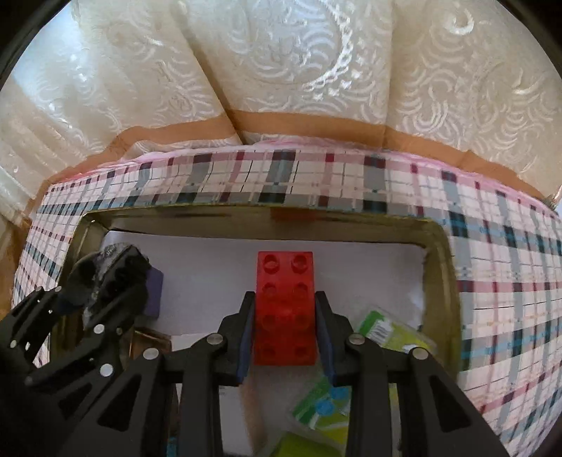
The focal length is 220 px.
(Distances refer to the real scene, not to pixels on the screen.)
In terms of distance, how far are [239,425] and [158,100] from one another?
0.276 metres

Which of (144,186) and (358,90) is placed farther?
(144,186)

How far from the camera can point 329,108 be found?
0.518 feet

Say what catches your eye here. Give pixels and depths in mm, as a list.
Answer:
- red building brick (285, 309): 105 mm
- open gold tin (438, 281): 98 mm
- purple block (154, 288): 136 mm

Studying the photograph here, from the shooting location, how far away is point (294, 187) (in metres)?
0.176

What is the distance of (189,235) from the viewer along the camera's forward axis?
15.4 centimetres

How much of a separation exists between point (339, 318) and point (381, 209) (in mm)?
106

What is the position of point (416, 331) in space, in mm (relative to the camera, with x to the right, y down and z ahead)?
(82, 55, 106)

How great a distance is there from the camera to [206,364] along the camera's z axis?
0.061 metres

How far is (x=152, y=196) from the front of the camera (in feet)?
0.650

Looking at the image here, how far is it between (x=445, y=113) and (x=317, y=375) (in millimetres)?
225

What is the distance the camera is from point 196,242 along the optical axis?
0.509 feet

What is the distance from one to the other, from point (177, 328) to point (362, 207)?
0.551 feet

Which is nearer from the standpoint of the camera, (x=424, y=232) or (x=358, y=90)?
(x=424, y=232)

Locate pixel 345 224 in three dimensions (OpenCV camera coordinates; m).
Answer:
(0.035, -0.010, 0.118)

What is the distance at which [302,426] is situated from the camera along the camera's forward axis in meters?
0.098

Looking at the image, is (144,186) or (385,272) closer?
(385,272)

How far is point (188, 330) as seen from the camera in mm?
132
